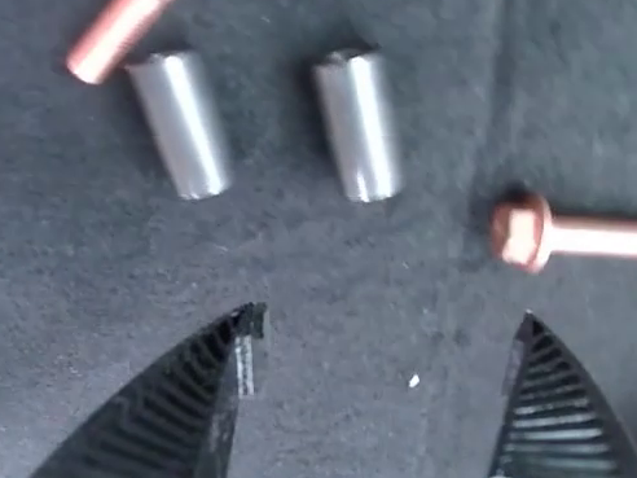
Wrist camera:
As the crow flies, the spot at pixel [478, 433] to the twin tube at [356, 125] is 135 mm.
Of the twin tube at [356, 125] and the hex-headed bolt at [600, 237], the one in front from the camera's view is the twin tube.
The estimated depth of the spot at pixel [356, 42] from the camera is 158 mm.
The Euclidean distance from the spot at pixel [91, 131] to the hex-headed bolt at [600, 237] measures 155 mm.
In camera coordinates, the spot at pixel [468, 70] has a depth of 164 mm.
